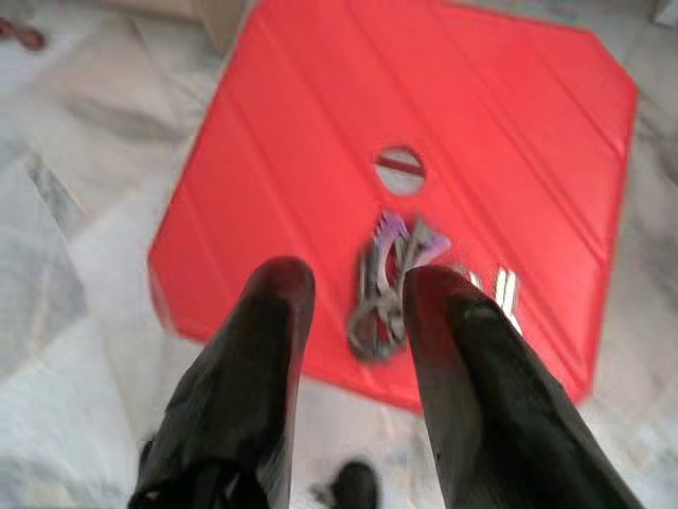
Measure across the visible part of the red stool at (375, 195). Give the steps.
Physical size ≈ 26.0 cm
Edges: (189, 158), (613, 243)
Apparent size = √((613 - 189)² + (243 - 158)²) = 432 px
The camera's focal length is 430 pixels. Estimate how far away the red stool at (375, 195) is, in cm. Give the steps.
Distance from the camera = focal length · physical size / apparent size = 430 · 26.0 / 432 = 25.9 cm
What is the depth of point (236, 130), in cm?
27.2
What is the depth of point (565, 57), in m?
0.28
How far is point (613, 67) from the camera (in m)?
0.27
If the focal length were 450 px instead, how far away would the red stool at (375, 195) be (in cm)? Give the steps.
Distance from the camera = focal length · physical size / apparent size = 450 · 26.0 / 432 = 27.1 cm
